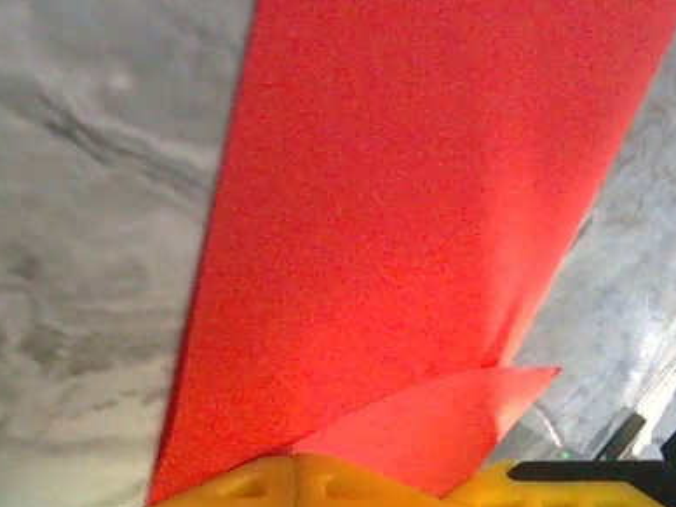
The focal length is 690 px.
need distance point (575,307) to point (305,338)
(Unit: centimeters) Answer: 13.5 cm
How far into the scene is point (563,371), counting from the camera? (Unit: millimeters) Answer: 225 mm
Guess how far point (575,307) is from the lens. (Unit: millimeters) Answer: 196 mm
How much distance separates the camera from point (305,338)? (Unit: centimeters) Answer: 8.0 cm
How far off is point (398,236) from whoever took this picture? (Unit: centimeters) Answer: 8.6 cm
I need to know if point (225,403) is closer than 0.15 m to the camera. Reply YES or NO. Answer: YES
